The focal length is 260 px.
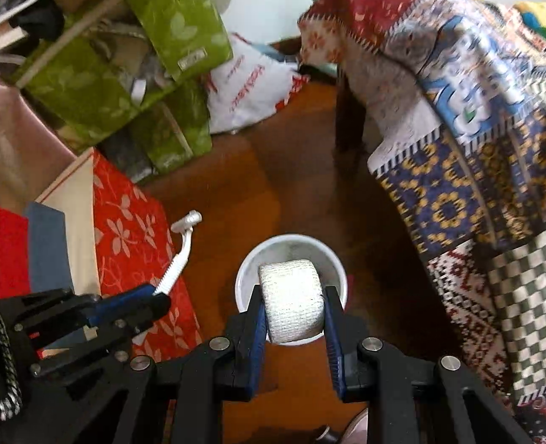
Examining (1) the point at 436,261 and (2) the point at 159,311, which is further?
(1) the point at 436,261

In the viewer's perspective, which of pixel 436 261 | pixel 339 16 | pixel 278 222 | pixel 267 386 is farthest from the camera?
pixel 278 222

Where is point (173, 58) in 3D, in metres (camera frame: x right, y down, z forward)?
(-0.197, -0.316, 0.406)

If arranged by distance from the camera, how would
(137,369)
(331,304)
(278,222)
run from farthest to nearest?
(278,222), (331,304), (137,369)

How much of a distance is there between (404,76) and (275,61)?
527 mm

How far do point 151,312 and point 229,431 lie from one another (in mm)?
587

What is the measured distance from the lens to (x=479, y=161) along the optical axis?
0.678 ft

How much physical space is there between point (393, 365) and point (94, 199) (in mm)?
512

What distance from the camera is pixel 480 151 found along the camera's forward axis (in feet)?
0.664

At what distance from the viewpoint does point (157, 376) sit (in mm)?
65

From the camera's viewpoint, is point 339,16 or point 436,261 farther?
point 339,16

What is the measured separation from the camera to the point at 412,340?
49.9 cm

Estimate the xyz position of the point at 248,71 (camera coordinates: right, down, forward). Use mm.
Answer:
(-76, -436, 662)

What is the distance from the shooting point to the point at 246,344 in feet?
0.255

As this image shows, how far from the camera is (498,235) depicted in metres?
0.198

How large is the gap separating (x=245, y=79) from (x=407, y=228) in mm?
630

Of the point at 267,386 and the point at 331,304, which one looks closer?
the point at 331,304

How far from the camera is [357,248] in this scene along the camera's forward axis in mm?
607

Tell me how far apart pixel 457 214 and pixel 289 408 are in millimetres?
543

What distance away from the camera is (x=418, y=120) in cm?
22.3

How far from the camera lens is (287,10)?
2.471ft

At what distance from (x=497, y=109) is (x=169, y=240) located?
2.429ft

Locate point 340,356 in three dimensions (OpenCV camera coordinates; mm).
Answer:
(21, 42, 71)
